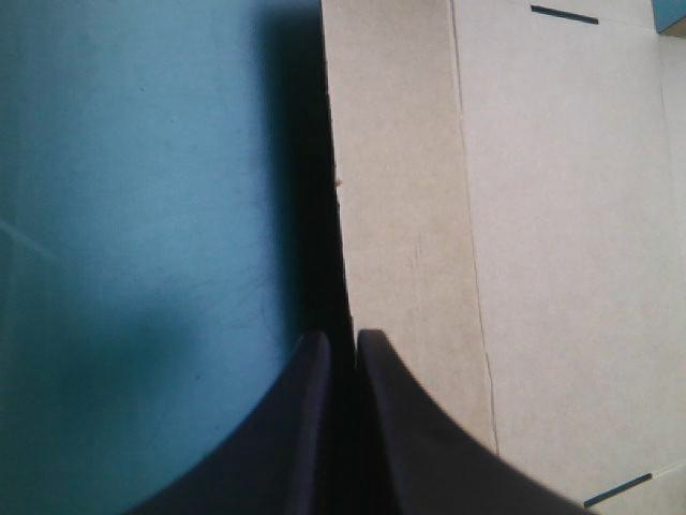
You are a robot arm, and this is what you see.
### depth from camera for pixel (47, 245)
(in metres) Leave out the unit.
0.187

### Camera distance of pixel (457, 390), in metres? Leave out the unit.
0.260

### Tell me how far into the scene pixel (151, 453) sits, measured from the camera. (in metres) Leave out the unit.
0.196

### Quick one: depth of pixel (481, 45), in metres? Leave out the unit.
0.288

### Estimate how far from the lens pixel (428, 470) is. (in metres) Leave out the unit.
0.067

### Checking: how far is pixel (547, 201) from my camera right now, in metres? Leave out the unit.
0.301

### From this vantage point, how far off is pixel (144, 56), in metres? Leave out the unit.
0.207

